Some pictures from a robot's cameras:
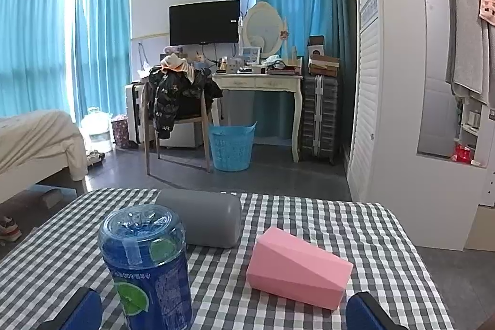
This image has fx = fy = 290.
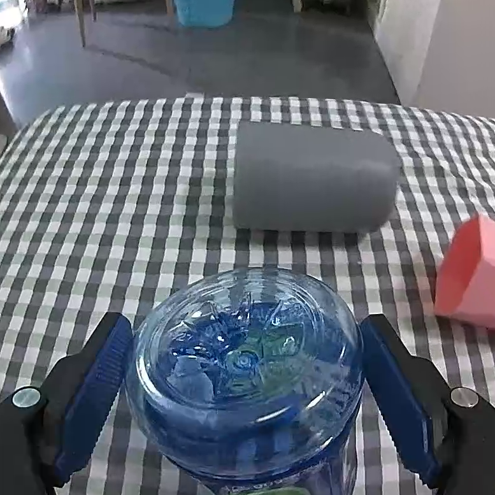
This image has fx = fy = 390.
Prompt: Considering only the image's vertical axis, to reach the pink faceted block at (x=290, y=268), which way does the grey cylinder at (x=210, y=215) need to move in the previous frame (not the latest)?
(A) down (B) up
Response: A

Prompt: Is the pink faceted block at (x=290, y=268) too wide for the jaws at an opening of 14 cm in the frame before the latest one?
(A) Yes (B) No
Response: B

